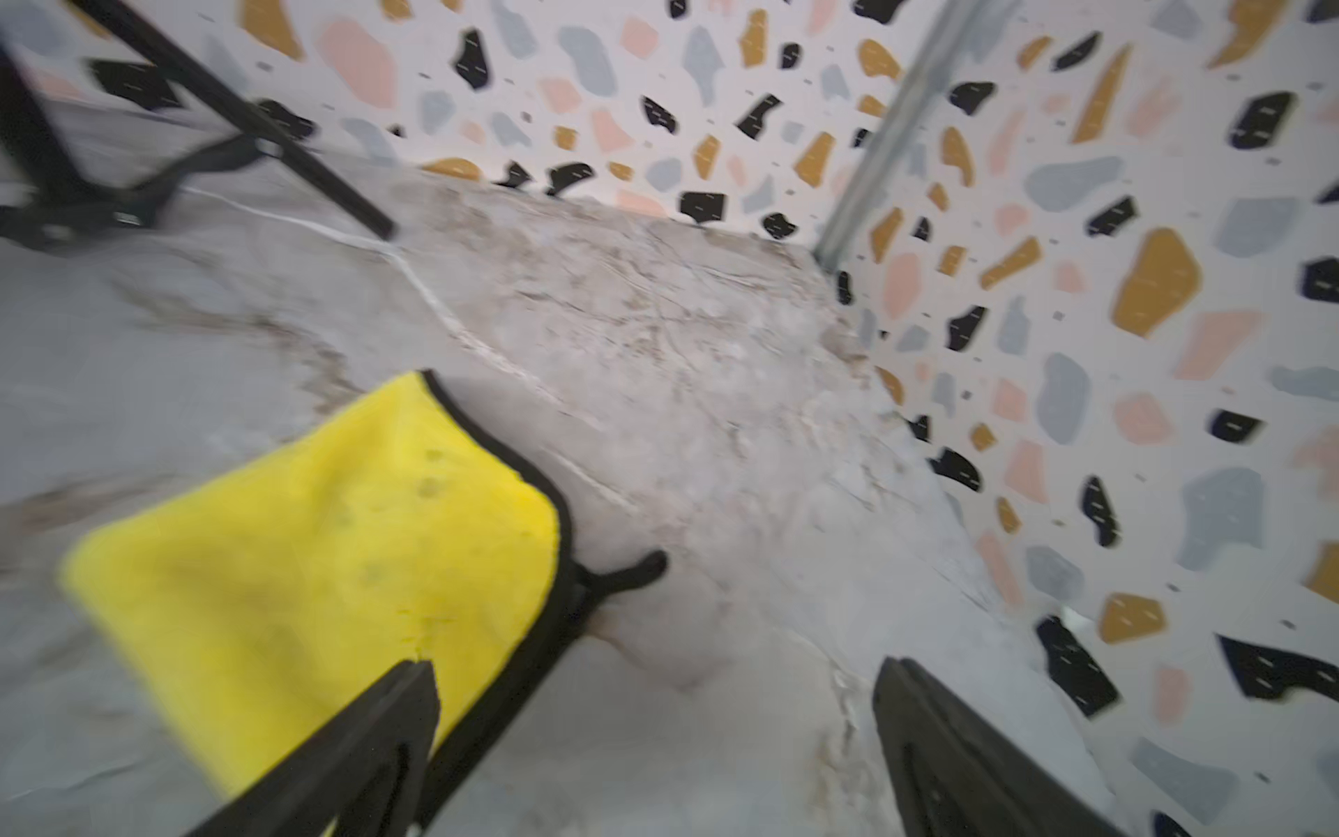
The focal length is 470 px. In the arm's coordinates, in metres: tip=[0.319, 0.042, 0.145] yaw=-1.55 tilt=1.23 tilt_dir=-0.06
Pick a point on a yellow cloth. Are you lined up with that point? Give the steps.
Yellow cloth: at (312, 572)
Going straight down, the gripper lands at: (583, 785)
Gap right in the picture ≈ -0.122 m
Gap up in the picture ≈ 0.058 m
Picture right, in the arm's axes = (cos(yaw), sin(yaw)) = (cos(-1.55), sin(-1.55)) = (0.021, -1.000)
Picture up, in the arm's axes = (-sin(yaw), cos(yaw)) = (1.000, 0.021)
Move = gap right × picture right + gap up × picture up = -0.122 × (0.021, -1.000) + 0.058 × (1.000, 0.021) = (0.055, 0.123) m
Goal = tip + move = (0.319, 0.042) + (0.055, 0.123) = (0.374, 0.165) m
Length of the move = √(0.055² + 0.123²) = 0.135 m
Lined up (within 0.02 m)? 0.135 ≥ 0.02, so no
